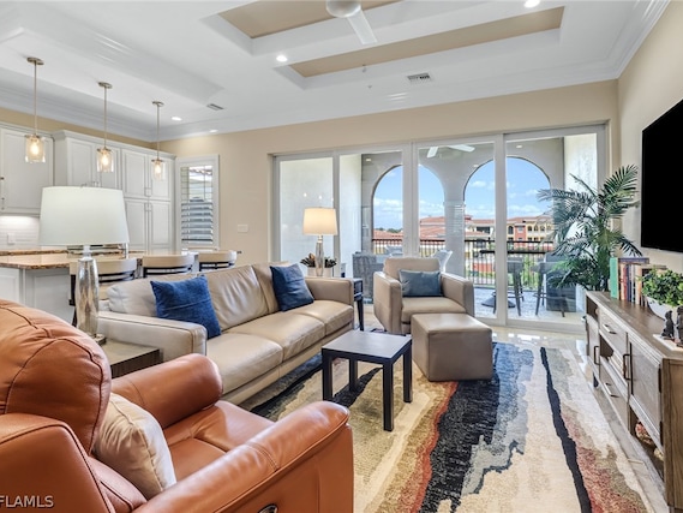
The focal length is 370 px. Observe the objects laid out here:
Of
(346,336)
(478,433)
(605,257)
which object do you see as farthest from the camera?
(605,257)

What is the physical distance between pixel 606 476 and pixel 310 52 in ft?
12.9

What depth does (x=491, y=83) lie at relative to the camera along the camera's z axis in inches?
169

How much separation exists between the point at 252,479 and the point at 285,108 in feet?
17.2

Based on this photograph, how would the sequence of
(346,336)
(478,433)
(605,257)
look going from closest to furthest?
(478,433) < (346,336) < (605,257)

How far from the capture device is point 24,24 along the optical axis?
312cm

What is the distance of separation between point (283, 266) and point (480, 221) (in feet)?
8.39

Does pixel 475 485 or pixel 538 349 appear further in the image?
pixel 538 349

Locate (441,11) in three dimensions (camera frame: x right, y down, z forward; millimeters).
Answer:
(810, -1984, 2985)

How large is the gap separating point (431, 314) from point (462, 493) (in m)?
1.76

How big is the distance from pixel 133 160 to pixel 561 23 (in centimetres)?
582

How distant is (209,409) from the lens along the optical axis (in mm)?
1519

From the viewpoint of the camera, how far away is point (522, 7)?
2.91 meters

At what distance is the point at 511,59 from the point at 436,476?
3943 millimetres

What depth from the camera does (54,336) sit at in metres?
0.73

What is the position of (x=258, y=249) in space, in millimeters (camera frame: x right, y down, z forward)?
(-1280, -113, 5813)

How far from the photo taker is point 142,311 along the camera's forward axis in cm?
231

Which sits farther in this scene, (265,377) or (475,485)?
(265,377)

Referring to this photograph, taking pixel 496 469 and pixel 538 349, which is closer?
pixel 496 469

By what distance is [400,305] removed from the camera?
3.52 meters

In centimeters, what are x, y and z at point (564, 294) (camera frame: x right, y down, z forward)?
(263, 45, 429)

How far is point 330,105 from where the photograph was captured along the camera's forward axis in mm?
5144

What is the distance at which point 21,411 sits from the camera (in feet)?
2.12
